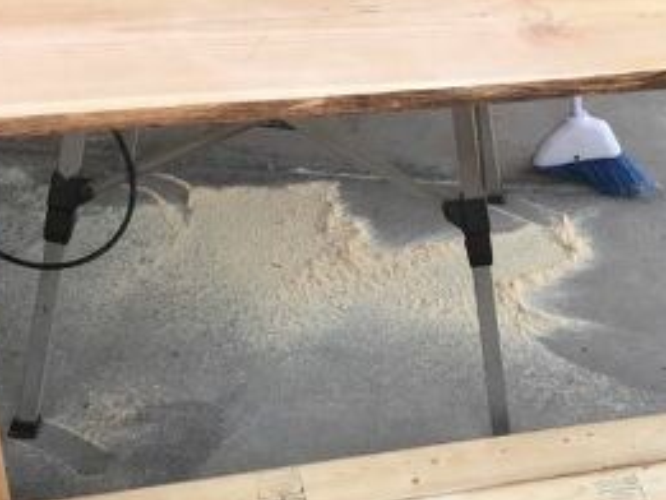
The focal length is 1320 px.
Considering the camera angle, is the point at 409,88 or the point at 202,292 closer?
the point at 409,88

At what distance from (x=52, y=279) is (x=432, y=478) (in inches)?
23.9

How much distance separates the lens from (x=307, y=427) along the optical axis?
1993 mm

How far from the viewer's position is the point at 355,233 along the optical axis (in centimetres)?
240

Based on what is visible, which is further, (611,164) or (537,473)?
(611,164)

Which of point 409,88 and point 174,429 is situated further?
point 174,429

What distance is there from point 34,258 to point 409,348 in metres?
0.67

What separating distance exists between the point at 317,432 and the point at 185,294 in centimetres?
40

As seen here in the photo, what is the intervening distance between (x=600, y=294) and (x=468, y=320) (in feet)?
0.82

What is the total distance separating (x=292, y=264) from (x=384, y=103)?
1213mm

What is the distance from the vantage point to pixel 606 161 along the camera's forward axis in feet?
8.26

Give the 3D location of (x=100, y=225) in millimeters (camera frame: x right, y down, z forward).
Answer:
(-409, -42, 2407)

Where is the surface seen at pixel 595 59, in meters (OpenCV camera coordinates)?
(0.23, -0.17, 1.17)

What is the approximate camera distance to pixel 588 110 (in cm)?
274

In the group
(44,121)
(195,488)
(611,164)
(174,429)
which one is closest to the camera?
(44,121)

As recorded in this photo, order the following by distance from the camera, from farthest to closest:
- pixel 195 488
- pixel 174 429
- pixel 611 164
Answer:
pixel 611 164
pixel 174 429
pixel 195 488

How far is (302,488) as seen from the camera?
1.64m

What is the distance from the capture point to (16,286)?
2.26m

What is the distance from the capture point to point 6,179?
253 centimetres

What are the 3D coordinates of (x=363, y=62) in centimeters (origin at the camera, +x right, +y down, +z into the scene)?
(3, -16, 116)

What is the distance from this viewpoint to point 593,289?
7.42 feet

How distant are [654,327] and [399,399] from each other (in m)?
0.47

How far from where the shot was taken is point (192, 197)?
2485mm
